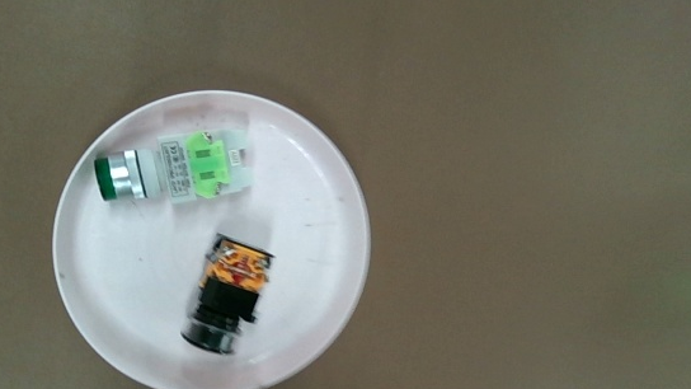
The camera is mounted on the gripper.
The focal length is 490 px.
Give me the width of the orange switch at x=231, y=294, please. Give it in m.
0.034
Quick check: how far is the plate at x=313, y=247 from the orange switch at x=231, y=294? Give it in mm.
68
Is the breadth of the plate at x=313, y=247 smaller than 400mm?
yes
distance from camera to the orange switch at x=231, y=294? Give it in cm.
28.7
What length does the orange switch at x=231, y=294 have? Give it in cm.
6.8
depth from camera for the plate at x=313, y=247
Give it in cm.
32.7
